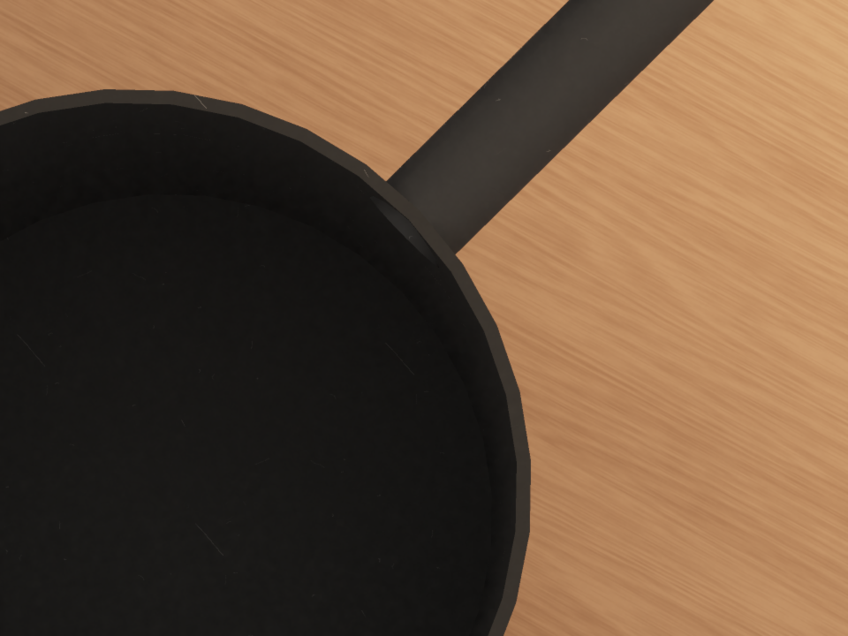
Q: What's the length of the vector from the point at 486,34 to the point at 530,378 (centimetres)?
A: 8.7
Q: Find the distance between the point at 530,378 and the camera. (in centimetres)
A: 64.4
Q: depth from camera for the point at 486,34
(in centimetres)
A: 65.6
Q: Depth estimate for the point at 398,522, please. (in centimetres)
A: 63.5
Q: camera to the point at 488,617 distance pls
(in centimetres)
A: 56.7
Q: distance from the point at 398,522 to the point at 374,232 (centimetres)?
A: 7.8
